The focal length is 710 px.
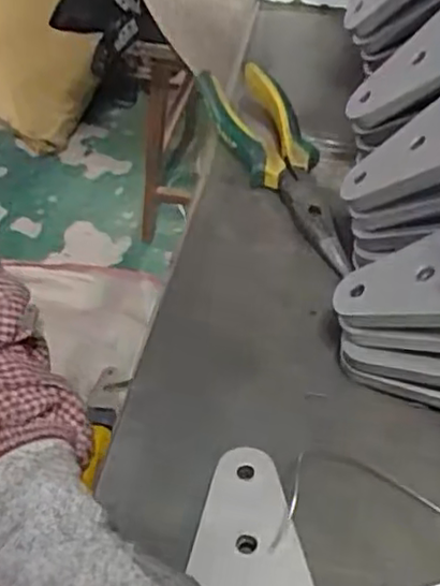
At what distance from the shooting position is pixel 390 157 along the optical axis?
0.38 m

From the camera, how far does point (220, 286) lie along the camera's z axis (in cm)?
43.0

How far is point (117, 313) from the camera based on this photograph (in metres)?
1.40

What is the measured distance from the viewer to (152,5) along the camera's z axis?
1099 mm

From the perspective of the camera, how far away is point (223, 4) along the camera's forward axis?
1.05 metres

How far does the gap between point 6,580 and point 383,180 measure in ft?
0.87

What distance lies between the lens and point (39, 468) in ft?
0.98

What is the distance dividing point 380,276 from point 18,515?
0.662 feet

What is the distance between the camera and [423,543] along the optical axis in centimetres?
32.7

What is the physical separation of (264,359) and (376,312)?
0.254 ft

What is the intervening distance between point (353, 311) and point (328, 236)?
3.61 inches

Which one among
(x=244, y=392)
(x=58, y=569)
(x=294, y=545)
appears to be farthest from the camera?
(x=244, y=392)

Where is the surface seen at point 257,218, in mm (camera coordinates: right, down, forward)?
(24, -47, 457)

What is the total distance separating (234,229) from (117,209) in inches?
46.55

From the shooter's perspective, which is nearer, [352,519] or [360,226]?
[352,519]

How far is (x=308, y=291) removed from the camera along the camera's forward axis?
16.35 inches

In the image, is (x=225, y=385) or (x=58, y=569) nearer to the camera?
(x=58, y=569)

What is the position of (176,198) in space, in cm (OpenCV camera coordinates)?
(-8.4, -18.2, 141.1)

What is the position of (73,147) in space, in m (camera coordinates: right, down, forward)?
(-0.350, -0.345, 1.757)

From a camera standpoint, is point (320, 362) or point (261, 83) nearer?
point (320, 362)

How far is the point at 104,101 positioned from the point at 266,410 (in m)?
1.53

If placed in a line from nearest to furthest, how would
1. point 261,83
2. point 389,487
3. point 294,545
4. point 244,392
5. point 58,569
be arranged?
point 58,569, point 294,545, point 389,487, point 244,392, point 261,83

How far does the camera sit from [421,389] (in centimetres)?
35.8
